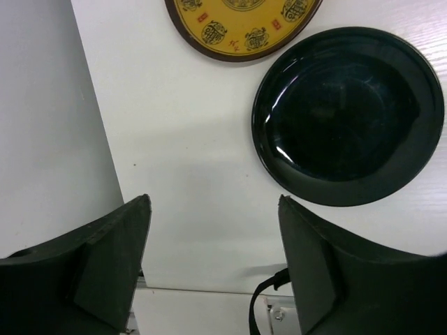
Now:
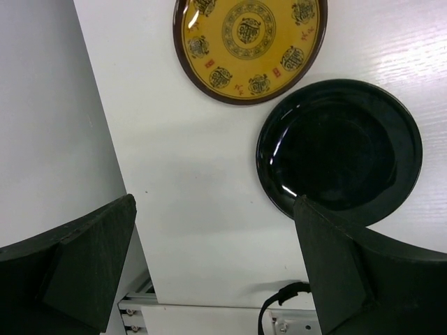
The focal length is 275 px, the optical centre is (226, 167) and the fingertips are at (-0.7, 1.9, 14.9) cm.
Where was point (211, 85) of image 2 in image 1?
[203, 41]
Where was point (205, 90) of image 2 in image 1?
[198, 47]
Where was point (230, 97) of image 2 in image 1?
[224, 53]
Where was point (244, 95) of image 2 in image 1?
[240, 52]
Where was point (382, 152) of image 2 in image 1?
[396, 116]
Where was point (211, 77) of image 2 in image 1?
[203, 33]
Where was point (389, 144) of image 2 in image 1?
[404, 106]
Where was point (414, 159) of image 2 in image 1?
[434, 122]
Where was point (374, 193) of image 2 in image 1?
[384, 163]
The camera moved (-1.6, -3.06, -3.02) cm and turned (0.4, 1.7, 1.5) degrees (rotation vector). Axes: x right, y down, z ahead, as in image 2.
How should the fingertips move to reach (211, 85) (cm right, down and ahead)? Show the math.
Match in image 1: (203, 41)
Lens distortion: small
Without the rotation = (203, 41) rotated by (-0.4, -1.7, -1.5) degrees = (192, 44)
Shift in y = 44 - 85 = -41 px
Pixels from centre = 44 - 167 = -123 px
Depth = (focal length * move down - pixels from centre * move ahead) / shift = (275 * (-3.06) - (-123) * (-3.02)) / (-41) = (-841.5 - 371.46) / (-41) = -1212.96 / (-41) = 29.6 cm
Right of the camera = (x - centre x) * depth / focal length = (211 - 226) * 29.6 / 275 = -1.6 cm
Down from the camera = (y - centre y) * depth / focal length = (85 - 167) * 29.6 / 275 = -8.8 cm
From the fingertips = (right, down, depth) - fingertips = (-1.6, -8.8, 29.6) - (-0.7, 1.9, 14.9) = (-0.9, -10.7, 14.7) cm
Between the fingers? no
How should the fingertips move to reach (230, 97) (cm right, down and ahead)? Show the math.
Match in image 1: (224, 53)
Lens distortion: small
Without the rotation = (224, 53) rotated by (-0.4, -1.7, -1.5) degrees = (213, 55)
Shift in y = 55 - 97 = -42 px
Pixels from centre = 55 - 167 = -112 px
Depth = (focal length * move down - pixels from centre * move ahead) / shift = (275 * (-3.06) - (-112) * (-3.02)) / (-42) = (-841.5 - 338.24) / (-42) = -1179.74 / (-42) = 28.1 cm
Right of the camera = (x - centre x) * depth / focal length = (230 - 226) * 28.1 / 275 = 0.4 cm
Down from the camera = (y - centre y) * depth / focal length = (97 - 167) * 28.1 / 275 = -7.2 cm
From the fingertips = (right, down, depth) - fingertips = (0.4, -7.2, 28.1) - (-0.7, 1.9, 14.9) = (1.1, -9.1, 13.2) cm
Between the fingers? no
